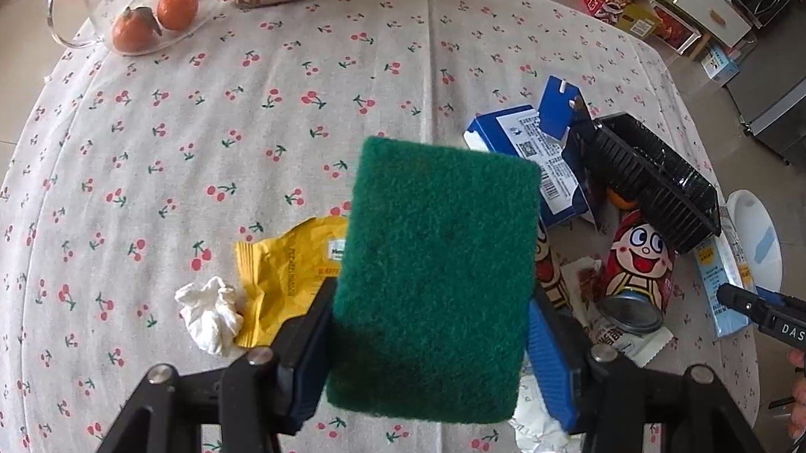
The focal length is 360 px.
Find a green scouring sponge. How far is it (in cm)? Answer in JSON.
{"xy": [436, 277], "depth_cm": 9.8}
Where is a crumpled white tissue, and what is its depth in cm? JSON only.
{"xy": [209, 315], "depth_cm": 14.6}
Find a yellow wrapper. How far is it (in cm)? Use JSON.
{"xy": [287, 277], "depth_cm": 17.1}
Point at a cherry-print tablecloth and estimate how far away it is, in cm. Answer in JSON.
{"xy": [269, 109], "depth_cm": 22.2}
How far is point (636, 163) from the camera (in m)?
0.20
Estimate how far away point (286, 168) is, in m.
0.21
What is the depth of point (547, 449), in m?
0.15
